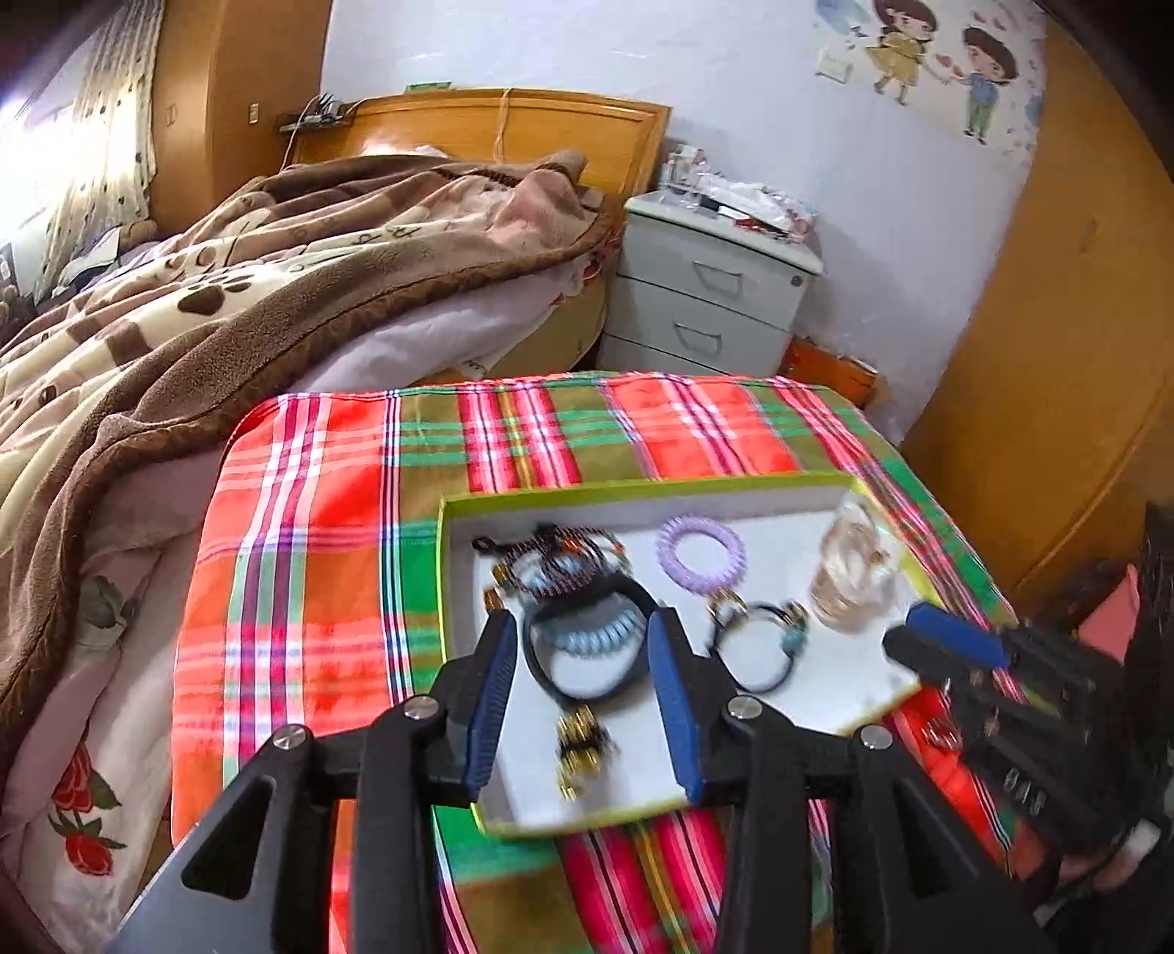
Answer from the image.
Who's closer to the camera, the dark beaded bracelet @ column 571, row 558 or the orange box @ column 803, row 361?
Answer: dark beaded bracelet
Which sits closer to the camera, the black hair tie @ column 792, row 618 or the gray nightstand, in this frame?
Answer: black hair tie
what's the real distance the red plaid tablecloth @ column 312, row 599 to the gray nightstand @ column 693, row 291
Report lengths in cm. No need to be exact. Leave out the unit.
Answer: 86
